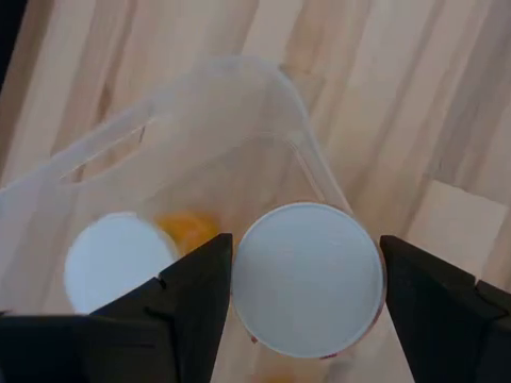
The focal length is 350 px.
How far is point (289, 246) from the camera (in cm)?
10.1
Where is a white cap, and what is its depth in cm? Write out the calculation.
Location: (309, 280)
Edge pixels: (307, 203), (307, 356)
Size in the image = 356 - 203 = 153 px
Real size ~ 4.4 cm
Depth = focal length * real size / size in the image = 350 * 4.4 / 153 = 10.1 cm
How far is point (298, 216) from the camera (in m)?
0.101
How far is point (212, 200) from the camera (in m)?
0.188
